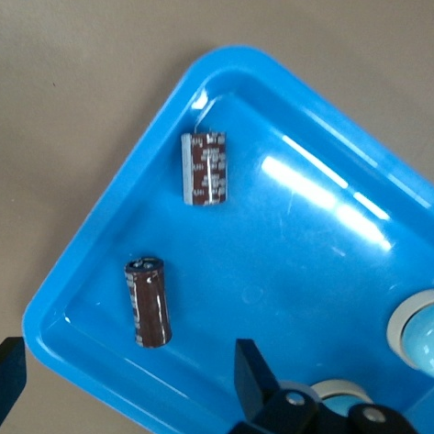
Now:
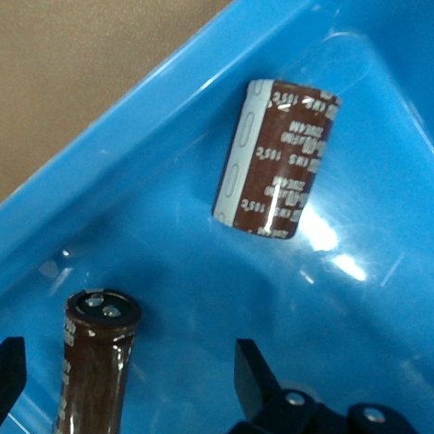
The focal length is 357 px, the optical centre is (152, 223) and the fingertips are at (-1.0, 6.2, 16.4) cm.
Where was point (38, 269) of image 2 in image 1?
[103, 258]
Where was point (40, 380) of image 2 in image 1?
[119, 321]
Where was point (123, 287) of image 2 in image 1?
[151, 254]
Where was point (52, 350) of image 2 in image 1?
[122, 300]
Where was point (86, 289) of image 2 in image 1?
[132, 259]
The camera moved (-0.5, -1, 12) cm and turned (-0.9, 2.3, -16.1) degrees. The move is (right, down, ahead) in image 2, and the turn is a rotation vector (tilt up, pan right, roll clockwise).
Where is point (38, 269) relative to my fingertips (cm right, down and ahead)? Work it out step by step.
Match in image 1: (103, 258)
Lens distortion: small
Corrected for the turn = (103, 258) rotated by (0.9, -2.3, 16.1) degrees = (81, 236)
Disparity in x = 81 - 38 = 43 px
Pixels from centre = 81 - 152 = -71 px
Depth = (focal length * move right - pixels from centre * move ahead) / disparity = (357 * (-0.5) - (-71) * 12) / 43 = (-178.5 - (-852)) / 43 = 673.5 / 43 = 15.7 cm
Right of the camera = (x - centre x) * depth / focal length = (38 - 152) * 15.7 / 357 = -5.0 cm
Down from the camera = (y - centre y) * depth / focal length = (269 - 223) * 15.7 / 357 = 2.0 cm
From the fingertips = (right, down, depth) - fingertips = (-5.0, 2.0, 15.7) - (-1.0, 6.2, 16.4) = (-4.0, -4.2, -0.7) cm
Between the fingers? no
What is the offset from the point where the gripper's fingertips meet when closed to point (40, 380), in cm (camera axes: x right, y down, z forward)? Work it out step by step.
Match in image 1: (119, 321)
Lens distortion: small
Corrected for the turn = (119, 321) rotated by (0.9, -2.3, 16.1) degrees = (80, 301)
Disparity in y = 301 - 380 = -79 px
Pixels from centre = 301 - 223 = 78 px
Depth = (focal length * move down - pixels from centre * move ahead) / disparity = (357 * (-1) - 78 * 12) / (-79) = (-357 - 936) / (-79) = -1293 / (-79) = 16.4 cm
Right of the camera = (x - centre x) * depth / focal length = (40 - 152) * 16.4 / 357 = -5.1 cm
Down from the camera = (y - centre y) * depth / focal length = (380 - 223) * 16.4 / 357 = 7.2 cm
From the fingertips = (right, down, depth) - fingertips = (-5.1, 7.2, 16.4) - (-1.0, 6.2, 16.4) = (-4.1, 1.0, 0.0) cm
Between the fingers? maybe
